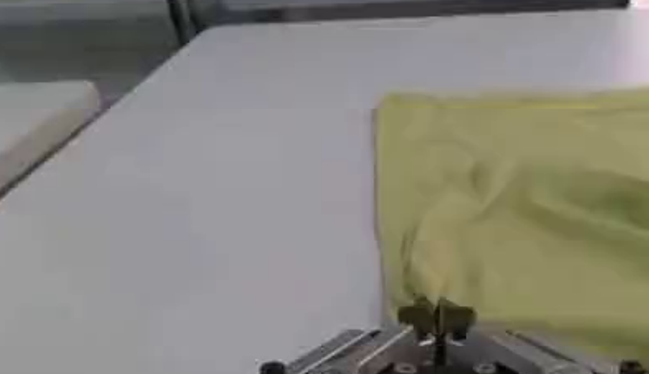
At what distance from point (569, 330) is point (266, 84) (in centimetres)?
36.6

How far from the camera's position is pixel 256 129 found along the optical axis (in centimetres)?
43.1

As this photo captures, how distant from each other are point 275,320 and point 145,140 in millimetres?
238

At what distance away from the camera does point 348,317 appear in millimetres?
249

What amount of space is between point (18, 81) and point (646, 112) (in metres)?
1.770

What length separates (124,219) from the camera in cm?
34.6

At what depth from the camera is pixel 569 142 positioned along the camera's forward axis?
34.6 centimetres

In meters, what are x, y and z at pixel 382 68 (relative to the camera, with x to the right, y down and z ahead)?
(0.056, -0.112, 0.508)

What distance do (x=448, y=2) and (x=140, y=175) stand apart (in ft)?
3.757

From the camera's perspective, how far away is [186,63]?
0.589 metres

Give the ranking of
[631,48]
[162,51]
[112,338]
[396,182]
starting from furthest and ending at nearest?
[162,51] > [631,48] > [396,182] > [112,338]

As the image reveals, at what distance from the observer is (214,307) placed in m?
0.268

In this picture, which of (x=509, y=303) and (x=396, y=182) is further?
(x=396, y=182)

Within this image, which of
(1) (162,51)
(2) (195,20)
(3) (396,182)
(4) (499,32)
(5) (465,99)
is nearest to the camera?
(3) (396,182)

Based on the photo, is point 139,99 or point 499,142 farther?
point 139,99

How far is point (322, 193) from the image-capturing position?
340 millimetres

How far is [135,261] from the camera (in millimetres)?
309

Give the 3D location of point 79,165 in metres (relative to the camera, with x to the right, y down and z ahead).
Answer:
(-0.173, -0.016, 0.418)

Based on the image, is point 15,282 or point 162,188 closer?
point 15,282

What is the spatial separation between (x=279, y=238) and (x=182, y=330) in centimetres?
7.3

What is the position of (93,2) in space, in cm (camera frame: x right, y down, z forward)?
(-47.8, -38.7, 120.9)

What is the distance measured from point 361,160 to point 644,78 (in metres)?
0.256

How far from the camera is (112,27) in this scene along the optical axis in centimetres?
157.2
